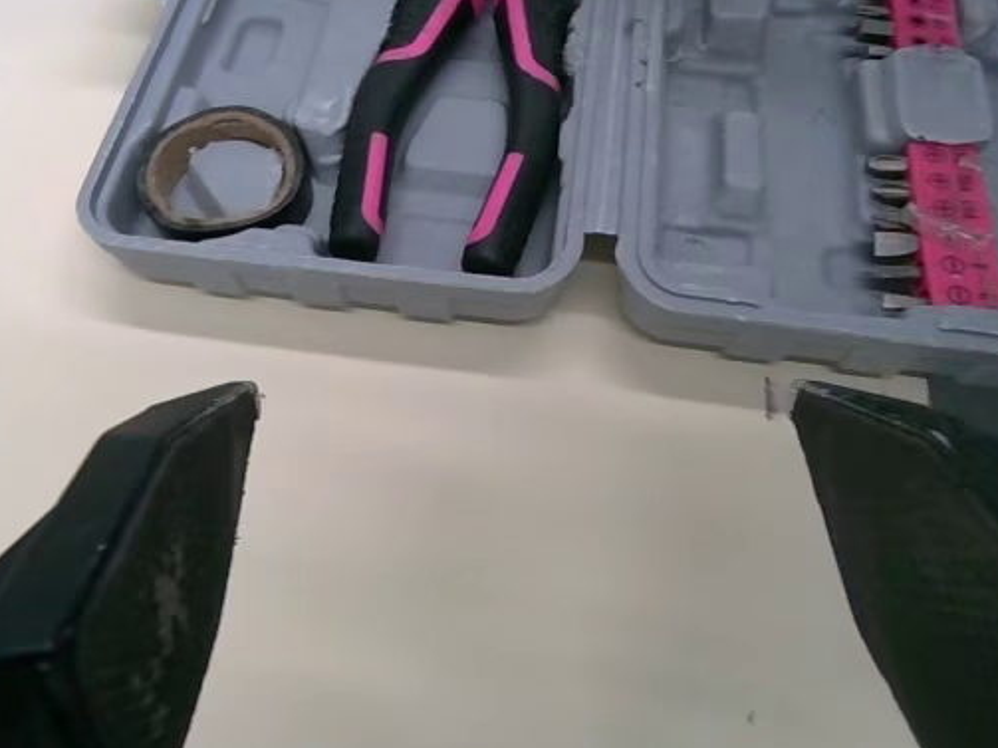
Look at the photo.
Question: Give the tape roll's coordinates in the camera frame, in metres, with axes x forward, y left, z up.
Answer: (0.205, 0.065, 0.056)

